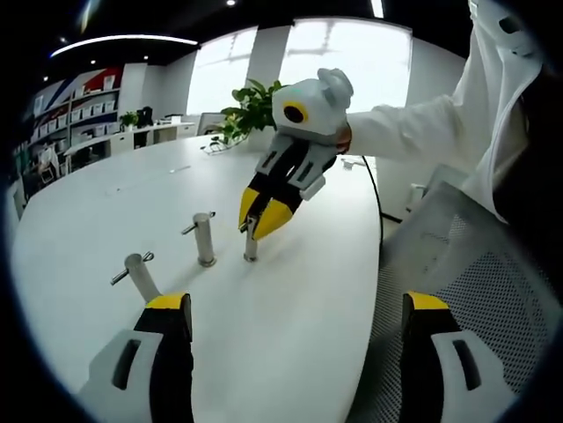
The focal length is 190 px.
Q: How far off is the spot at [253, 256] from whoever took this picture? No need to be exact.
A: 23cm
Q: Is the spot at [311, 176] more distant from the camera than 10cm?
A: yes
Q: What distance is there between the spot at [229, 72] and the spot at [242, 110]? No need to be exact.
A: 296cm
